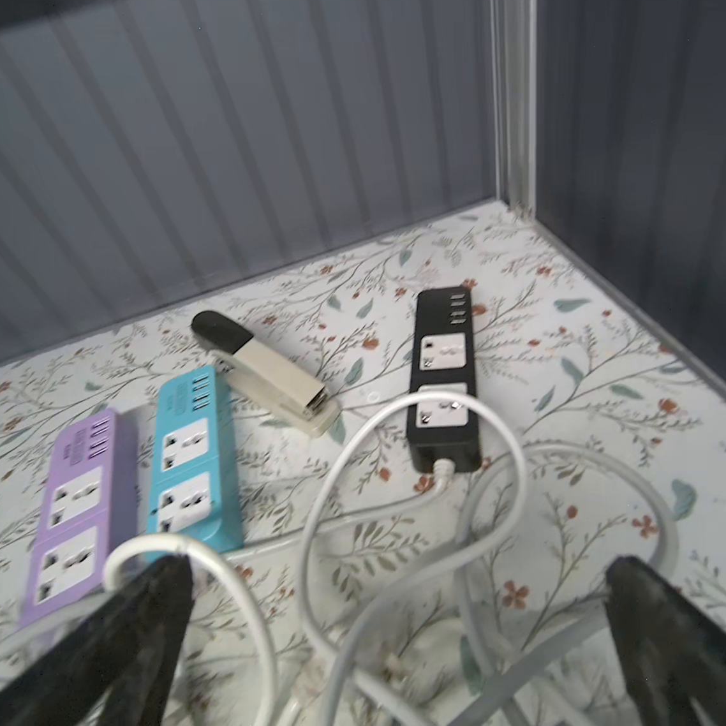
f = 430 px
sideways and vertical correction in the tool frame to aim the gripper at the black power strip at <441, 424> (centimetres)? It's 2.3 cm right and 8.9 cm down in the gripper's frame.
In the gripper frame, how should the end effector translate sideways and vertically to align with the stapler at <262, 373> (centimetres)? The in-plane displacement from the gripper axis to the stapler at <262, 373> amounts to 11.2 cm left and 8.6 cm down.
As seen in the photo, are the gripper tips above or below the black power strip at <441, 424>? In the photo, the gripper tips are below the black power strip at <441, 424>.
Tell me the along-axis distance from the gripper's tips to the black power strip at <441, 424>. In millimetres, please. That'd be 169 mm.
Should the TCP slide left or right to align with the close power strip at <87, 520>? For the close power strip at <87, 520>, it's left.
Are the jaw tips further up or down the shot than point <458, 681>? The jaw tips are further up in the shot.
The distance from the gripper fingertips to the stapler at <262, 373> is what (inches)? Around 10.4 in to the stapler at <262, 373>.
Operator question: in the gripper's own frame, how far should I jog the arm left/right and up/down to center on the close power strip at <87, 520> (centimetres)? To line the gripper up with the close power strip at <87, 520> in its own frame, it should move 21.3 cm left and 14.3 cm down.
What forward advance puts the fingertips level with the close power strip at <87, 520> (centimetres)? Looks like 14.1 cm.
